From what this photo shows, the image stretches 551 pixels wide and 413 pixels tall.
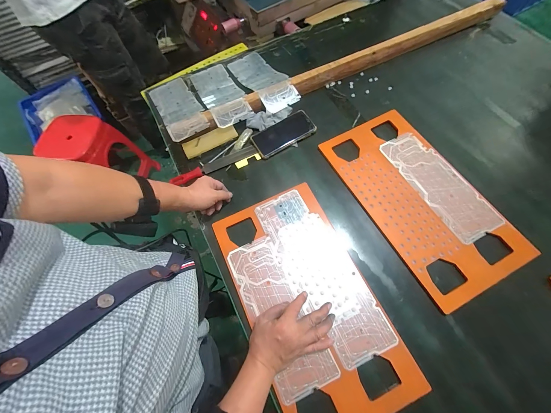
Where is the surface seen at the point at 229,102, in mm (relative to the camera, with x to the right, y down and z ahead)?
(-126, -284, 653)

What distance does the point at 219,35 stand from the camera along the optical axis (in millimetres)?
1131

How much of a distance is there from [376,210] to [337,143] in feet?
0.64

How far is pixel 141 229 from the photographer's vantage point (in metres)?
0.43

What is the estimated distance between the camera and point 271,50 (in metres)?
0.78

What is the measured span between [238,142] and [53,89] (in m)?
1.76

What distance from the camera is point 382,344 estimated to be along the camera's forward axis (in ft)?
1.38

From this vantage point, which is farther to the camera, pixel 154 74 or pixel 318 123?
pixel 154 74

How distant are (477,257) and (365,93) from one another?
48.6 centimetres

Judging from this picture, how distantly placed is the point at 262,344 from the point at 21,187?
374 mm

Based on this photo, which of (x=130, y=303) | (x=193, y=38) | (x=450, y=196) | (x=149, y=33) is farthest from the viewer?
(x=193, y=38)

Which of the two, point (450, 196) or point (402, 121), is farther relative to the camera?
point (402, 121)

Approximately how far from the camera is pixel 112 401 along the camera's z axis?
0.21 m

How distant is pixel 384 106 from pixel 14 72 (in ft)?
6.54

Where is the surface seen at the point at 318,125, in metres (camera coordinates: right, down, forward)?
(0.113, -0.211, 0.624)

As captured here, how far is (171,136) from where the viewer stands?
1.962 ft

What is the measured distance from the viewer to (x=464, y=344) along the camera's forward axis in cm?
43.1

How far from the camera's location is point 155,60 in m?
1.14

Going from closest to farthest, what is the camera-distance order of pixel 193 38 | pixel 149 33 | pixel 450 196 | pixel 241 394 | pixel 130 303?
pixel 130 303 < pixel 241 394 < pixel 450 196 < pixel 149 33 < pixel 193 38

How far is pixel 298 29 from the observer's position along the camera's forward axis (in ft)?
2.65

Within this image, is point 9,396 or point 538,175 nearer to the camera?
point 9,396

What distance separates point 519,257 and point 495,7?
31.31 inches

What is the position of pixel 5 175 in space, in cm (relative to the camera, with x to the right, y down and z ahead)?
(-27.3, -3.1, 24.3)
